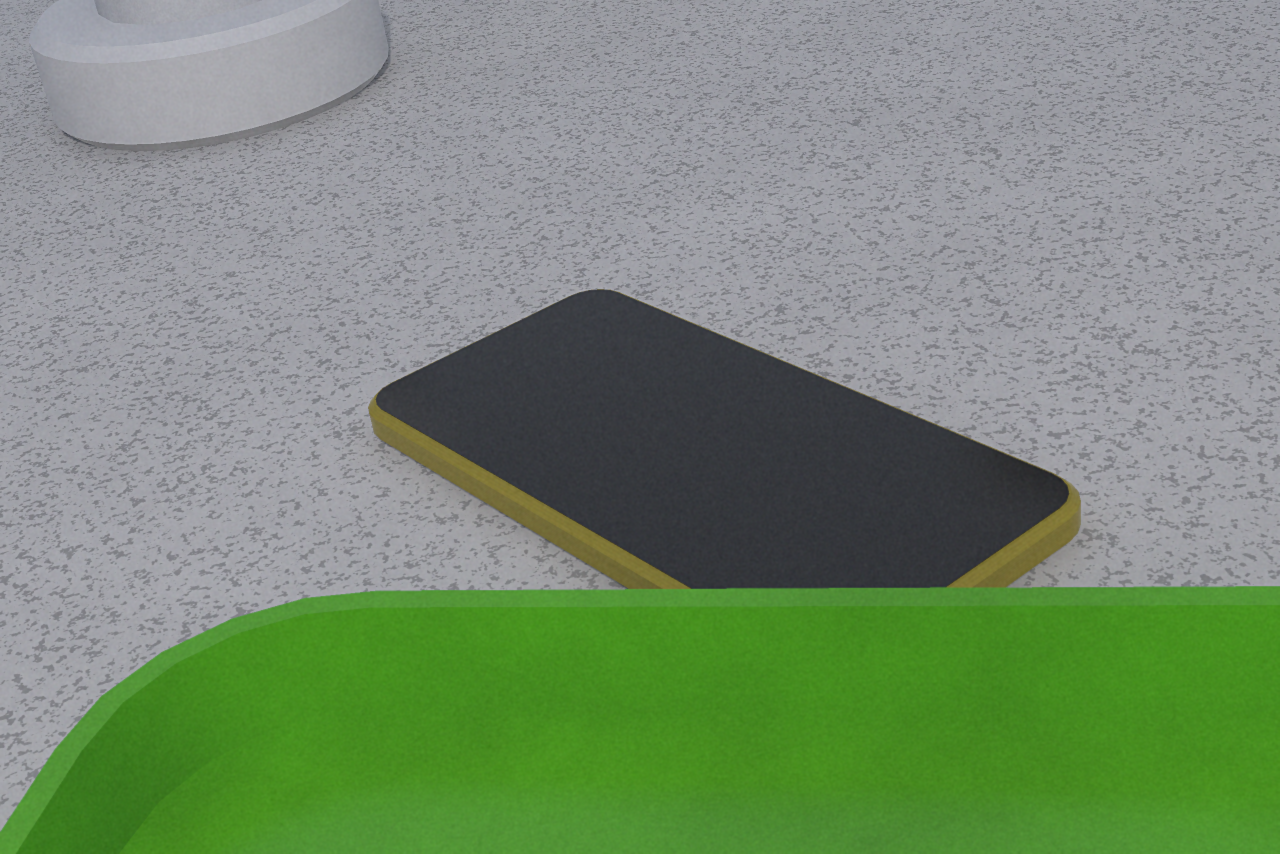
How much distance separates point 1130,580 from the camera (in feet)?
0.991

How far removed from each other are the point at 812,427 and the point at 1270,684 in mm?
109

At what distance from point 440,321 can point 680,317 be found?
0.060 m

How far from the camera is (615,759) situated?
0.275 m

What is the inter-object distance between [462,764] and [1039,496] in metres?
0.114

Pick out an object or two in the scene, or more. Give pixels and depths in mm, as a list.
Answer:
- phone [715,460]: 338 mm

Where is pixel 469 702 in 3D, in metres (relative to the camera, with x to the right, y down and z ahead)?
(-0.029, 0.046, 0.291)

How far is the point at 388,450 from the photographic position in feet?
1.228

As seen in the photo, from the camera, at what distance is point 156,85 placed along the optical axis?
0.541 metres

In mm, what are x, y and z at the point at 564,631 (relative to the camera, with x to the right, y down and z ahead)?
(-12, 33, 279)

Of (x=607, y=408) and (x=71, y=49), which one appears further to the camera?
(x=71, y=49)

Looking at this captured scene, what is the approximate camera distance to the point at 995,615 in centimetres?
26.4

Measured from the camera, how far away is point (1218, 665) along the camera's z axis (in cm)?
26.2

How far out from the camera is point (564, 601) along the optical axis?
278 millimetres

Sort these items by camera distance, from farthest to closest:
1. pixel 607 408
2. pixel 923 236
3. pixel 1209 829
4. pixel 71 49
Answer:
pixel 71 49, pixel 923 236, pixel 607 408, pixel 1209 829

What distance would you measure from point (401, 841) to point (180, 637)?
8.1cm

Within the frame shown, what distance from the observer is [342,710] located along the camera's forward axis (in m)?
0.295

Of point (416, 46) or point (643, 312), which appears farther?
point (416, 46)
